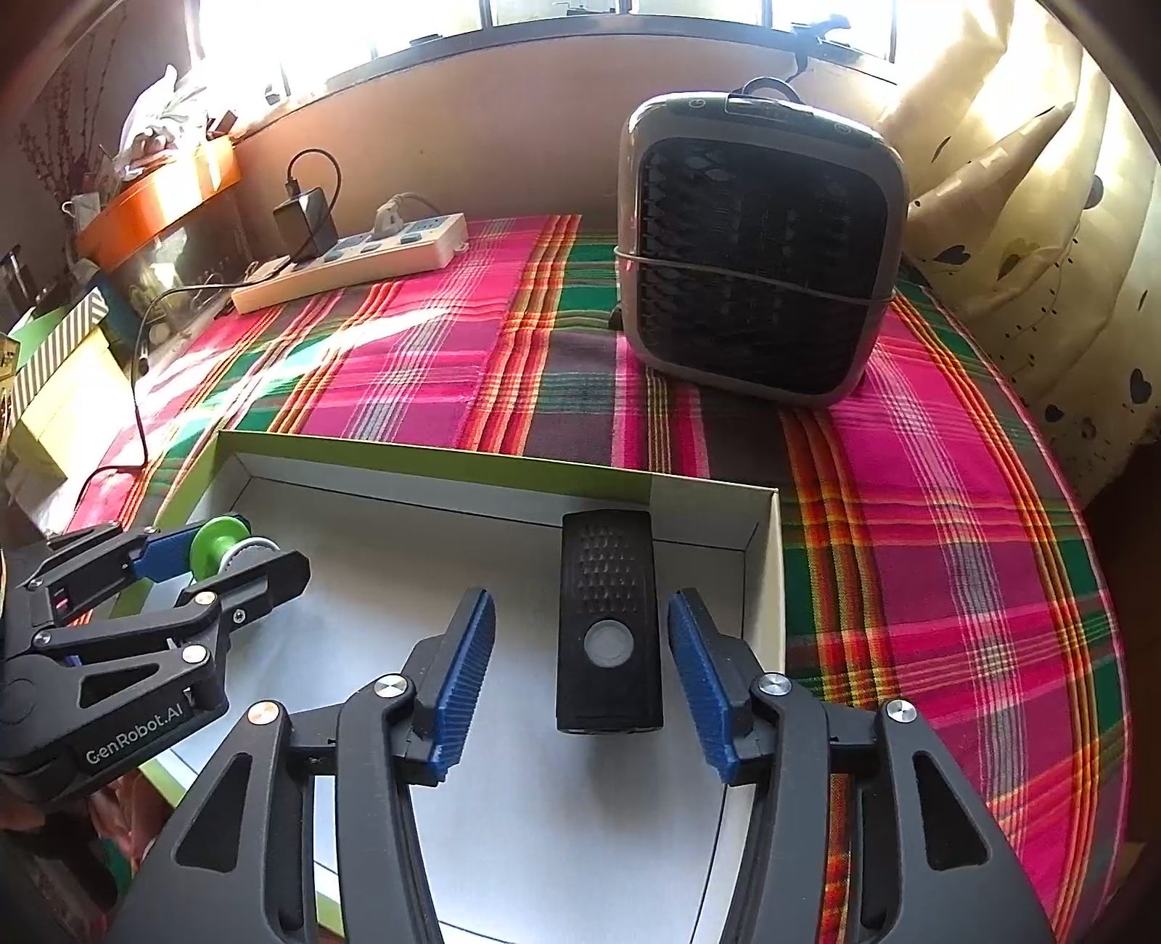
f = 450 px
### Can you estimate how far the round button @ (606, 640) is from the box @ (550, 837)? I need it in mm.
62 mm

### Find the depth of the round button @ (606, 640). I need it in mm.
112 mm

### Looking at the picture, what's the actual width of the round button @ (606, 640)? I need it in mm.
13 mm

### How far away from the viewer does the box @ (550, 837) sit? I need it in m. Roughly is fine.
0.10 m

